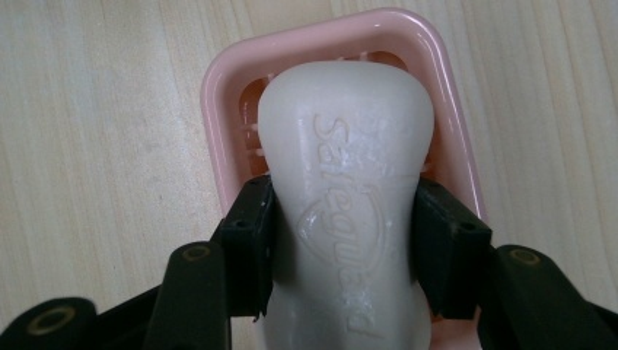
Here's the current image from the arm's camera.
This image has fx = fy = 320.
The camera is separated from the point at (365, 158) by 7.4 centimeters.
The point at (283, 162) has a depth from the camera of 7.8 centimeters.
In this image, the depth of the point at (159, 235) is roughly 14.0 centimeters.
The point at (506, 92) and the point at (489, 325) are 10.6 centimeters apart.
